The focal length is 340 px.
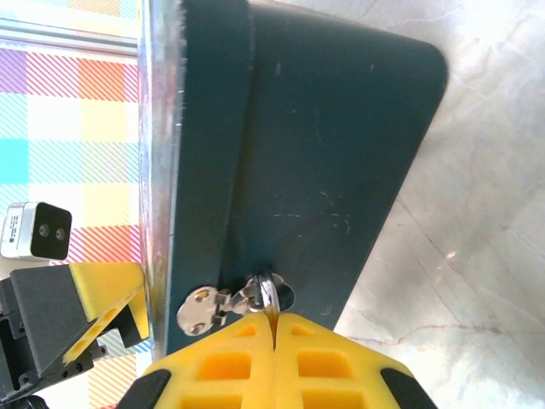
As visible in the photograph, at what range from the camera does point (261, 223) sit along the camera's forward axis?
9.4 cm

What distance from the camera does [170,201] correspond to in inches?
3.06

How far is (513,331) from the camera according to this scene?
3.21 inches

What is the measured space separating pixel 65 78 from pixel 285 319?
774mm

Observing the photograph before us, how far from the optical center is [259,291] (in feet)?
0.328

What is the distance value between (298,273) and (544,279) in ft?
0.215

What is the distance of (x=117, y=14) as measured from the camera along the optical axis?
2.036 feet

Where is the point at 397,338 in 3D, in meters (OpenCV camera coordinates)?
(0.045, 0.047, 0.117)

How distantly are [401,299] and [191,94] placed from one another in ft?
0.312

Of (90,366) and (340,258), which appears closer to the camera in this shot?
(340,258)

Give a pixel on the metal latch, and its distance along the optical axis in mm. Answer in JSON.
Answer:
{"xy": [205, 309], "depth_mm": 101}

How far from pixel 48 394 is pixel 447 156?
77.4 cm

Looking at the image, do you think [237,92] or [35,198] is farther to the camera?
[35,198]

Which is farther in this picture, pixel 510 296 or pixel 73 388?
pixel 73 388

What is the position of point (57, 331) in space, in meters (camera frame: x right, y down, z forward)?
(-0.113, 0.067, 0.177)

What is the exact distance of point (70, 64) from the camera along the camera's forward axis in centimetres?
67.8

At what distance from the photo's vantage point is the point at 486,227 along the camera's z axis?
0.285ft

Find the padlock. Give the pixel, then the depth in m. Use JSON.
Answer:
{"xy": [268, 292], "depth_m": 0.095}

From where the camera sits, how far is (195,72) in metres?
0.063
